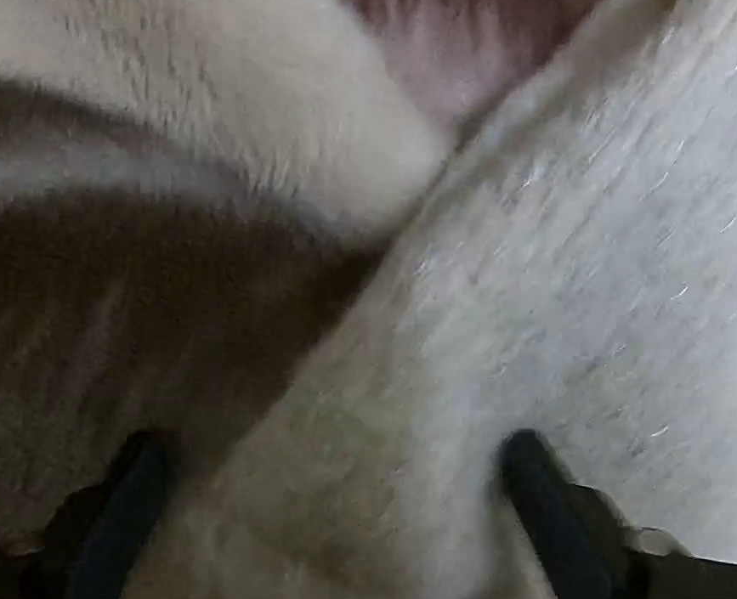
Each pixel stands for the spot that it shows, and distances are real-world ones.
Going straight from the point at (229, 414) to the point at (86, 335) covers 3 centimetres.
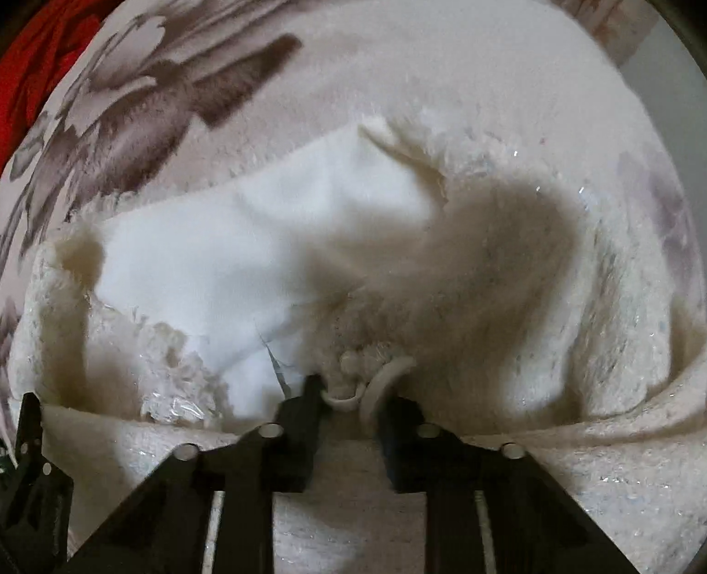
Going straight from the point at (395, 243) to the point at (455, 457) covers 6 centimetres.
